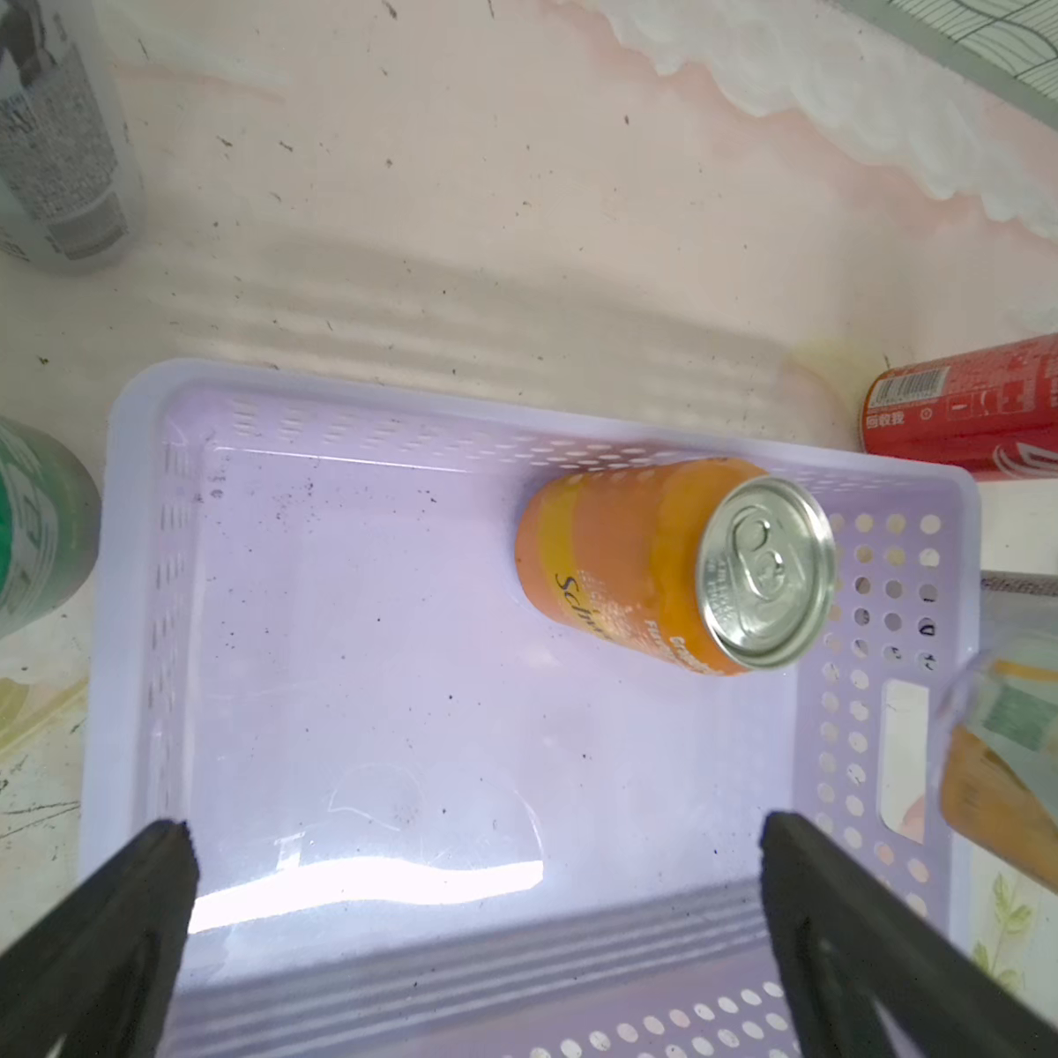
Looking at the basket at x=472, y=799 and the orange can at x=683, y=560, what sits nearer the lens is the orange can.
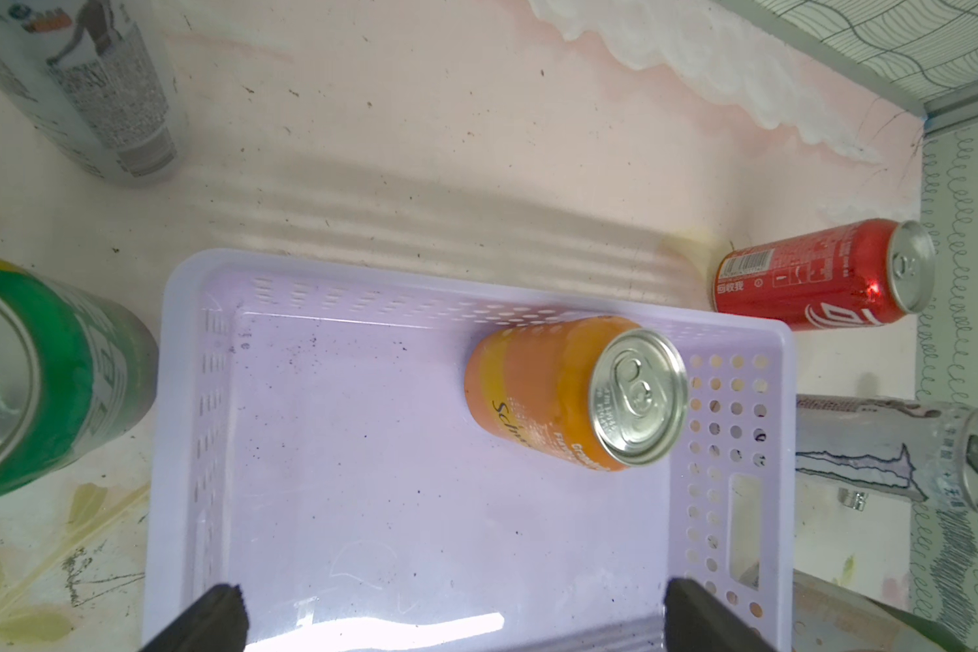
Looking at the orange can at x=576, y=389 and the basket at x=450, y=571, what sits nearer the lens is the orange can.
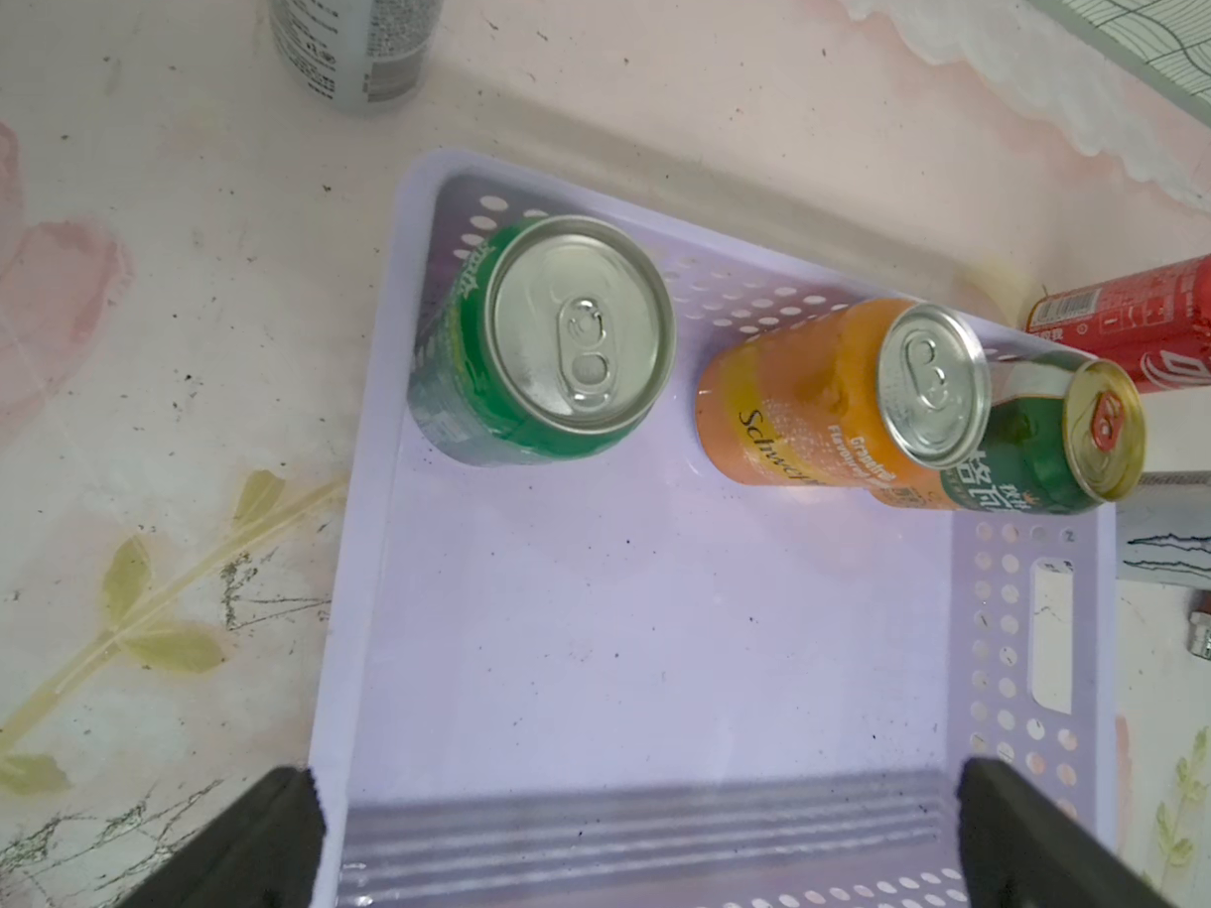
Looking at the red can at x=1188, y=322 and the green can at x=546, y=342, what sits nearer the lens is the green can.
